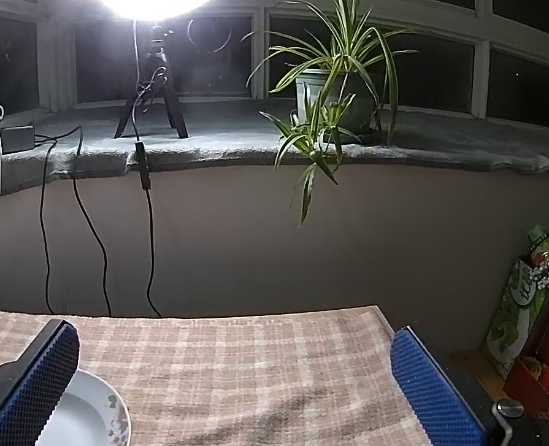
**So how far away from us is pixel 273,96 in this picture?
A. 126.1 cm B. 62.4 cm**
A

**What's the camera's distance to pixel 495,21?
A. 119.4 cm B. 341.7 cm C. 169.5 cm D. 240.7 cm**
A

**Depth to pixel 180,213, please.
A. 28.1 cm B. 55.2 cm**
B

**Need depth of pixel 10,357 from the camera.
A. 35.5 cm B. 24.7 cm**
A

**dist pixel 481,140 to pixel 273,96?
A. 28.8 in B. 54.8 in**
A

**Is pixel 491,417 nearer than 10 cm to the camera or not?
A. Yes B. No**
A

